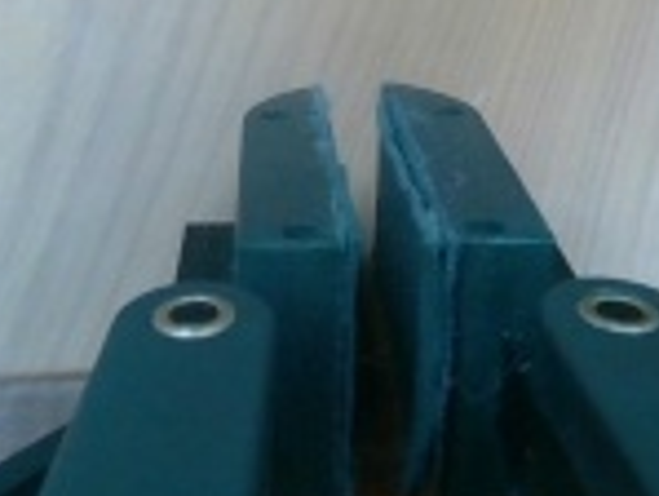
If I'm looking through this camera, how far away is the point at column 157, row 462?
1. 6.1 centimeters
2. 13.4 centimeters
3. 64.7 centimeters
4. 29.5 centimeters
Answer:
1
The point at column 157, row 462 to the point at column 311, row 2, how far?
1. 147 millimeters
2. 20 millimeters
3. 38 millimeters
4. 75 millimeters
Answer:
4
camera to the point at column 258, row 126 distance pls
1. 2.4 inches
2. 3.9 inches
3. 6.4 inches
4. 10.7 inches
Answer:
2
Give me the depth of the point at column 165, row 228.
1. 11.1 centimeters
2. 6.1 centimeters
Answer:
1
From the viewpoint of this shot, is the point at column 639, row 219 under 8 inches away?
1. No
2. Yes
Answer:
2
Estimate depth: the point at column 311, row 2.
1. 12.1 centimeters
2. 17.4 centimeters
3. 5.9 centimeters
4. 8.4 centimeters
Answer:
1
